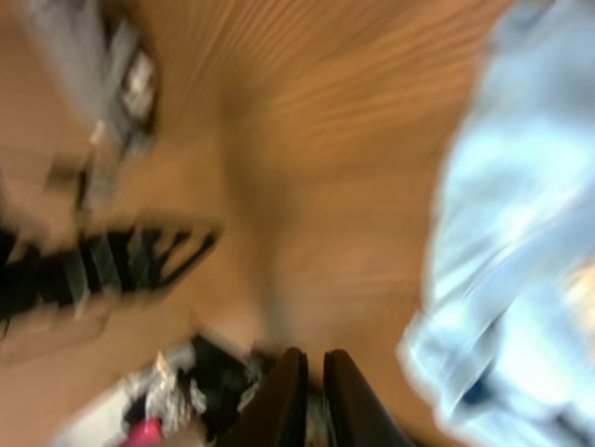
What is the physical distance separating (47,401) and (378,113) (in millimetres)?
1050

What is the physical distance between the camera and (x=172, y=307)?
107.2cm

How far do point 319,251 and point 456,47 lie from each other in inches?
9.86

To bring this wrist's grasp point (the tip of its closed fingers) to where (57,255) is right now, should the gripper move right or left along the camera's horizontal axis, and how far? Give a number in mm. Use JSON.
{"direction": "left", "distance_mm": 199}

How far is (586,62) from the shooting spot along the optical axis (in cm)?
14.9

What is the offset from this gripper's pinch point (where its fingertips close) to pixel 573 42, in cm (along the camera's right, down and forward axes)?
(10.6, -10.6, 5.9)

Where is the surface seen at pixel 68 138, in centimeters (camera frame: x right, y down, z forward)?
(-51.9, -19.3, 92.8)

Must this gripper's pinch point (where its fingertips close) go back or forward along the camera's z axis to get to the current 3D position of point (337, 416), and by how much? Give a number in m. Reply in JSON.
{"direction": "back", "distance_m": 0.026}

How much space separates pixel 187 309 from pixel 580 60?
1.07 meters

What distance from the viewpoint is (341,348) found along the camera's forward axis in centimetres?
47.1

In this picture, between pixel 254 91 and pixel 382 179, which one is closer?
pixel 382 179

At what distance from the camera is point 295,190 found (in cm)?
40.5

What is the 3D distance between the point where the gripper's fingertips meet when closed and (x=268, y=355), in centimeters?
64.1

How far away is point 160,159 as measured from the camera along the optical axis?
74.3 cm

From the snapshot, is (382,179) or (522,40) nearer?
(522,40)

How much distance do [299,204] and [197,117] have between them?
0.689ft

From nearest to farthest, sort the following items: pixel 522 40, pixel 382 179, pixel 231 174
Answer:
pixel 522 40
pixel 382 179
pixel 231 174

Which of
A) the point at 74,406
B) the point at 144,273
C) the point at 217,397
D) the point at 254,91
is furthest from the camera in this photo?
the point at 74,406

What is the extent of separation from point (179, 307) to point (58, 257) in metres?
0.78

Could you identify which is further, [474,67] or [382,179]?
[382,179]

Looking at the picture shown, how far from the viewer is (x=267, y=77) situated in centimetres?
36.3

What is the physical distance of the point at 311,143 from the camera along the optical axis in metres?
0.35

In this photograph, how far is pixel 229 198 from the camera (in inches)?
21.82

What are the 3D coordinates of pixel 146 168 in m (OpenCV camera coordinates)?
(-0.315, -0.116, 0.853)

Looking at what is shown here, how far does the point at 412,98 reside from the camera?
0.25 metres

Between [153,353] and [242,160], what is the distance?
2.537ft

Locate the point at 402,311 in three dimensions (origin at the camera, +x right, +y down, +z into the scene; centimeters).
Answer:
(9.1, 7.6, 34.5)
